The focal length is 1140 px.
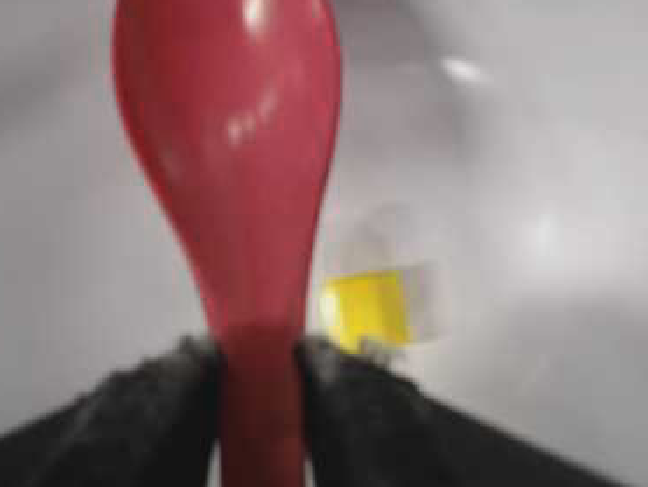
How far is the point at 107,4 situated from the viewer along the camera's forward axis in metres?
0.20

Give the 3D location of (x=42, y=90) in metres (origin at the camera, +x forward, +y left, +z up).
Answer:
(0.210, 0.052, 0.028)

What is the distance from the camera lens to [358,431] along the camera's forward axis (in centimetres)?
10.8

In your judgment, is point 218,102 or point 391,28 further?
point 391,28

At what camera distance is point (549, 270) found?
22.4 centimetres

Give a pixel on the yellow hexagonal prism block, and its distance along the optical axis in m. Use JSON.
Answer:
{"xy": [359, 307], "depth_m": 0.231}

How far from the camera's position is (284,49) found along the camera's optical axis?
172mm

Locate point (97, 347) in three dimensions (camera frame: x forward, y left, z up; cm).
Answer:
(22.9, 4.6, -2.1)

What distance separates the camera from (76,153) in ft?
0.72

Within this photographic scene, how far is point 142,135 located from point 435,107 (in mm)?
78

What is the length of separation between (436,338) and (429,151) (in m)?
0.04

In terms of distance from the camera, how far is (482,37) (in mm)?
216

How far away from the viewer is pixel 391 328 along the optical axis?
9.11 inches

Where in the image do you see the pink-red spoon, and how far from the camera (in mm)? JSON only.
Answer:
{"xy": [233, 88], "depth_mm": 169}

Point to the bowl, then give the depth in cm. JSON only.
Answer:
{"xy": [598, 141], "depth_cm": 20.9}

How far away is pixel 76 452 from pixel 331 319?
0.13m

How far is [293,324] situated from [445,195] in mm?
86

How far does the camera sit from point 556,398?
0.22 metres

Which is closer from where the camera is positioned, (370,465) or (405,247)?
(370,465)

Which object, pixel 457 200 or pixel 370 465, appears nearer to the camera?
pixel 370 465
